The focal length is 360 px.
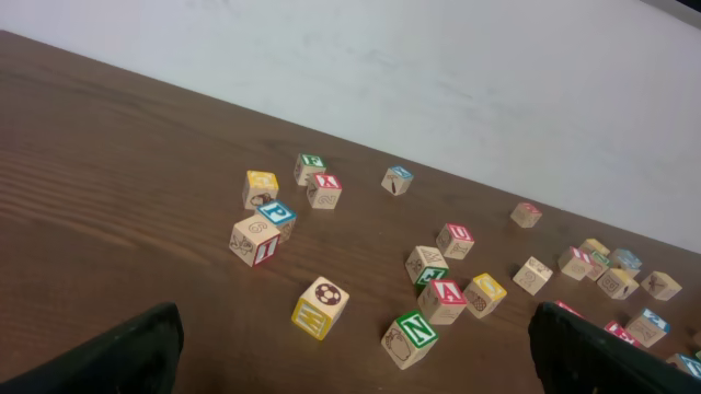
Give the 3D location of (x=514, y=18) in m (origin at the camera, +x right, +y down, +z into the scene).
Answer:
(0.241, -0.269, 0.528)

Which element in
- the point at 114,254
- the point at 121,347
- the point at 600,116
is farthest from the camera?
the point at 600,116

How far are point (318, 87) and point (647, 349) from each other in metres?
0.565

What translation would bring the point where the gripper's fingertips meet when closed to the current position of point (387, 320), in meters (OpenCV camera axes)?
(0.032, 0.076, 0.223)

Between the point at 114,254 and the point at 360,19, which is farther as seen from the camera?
the point at 360,19

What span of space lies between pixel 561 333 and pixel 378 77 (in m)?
0.536

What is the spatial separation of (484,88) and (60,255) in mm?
582

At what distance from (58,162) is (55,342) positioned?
0.651ft

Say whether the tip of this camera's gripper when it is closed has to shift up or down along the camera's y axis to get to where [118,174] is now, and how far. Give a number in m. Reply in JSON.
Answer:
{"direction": "up", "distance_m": 0.057}

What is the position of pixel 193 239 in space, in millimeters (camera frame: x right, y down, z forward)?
(-142, 37, 316)

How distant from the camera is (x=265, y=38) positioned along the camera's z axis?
530mm

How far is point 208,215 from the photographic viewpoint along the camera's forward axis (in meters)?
0.348

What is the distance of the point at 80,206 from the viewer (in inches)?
11.87

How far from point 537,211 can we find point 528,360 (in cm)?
30.0

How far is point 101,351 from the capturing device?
70mm

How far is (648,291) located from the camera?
54.6 centimetres

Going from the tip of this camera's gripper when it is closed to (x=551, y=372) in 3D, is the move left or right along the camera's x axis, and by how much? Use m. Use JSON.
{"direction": "right", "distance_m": 0.048}

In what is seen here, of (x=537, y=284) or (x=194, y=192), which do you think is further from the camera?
(x=537, y=284)

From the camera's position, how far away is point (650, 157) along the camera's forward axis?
2.171 feet

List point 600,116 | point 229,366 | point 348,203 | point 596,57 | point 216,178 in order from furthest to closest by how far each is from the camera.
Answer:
point 600,116
point 596,57
point 348,203
point 216,178
point 229,366

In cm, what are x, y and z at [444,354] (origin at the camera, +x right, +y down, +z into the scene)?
(8.0, 13.7, 31.0)

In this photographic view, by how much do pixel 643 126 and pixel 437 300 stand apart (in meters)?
0.582

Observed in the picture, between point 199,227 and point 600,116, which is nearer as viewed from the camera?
point 199,227

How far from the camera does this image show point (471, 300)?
364mm

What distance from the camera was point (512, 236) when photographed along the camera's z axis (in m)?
0.537

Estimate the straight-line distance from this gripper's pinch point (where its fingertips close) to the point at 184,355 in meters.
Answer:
0.189

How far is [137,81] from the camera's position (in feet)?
1.717
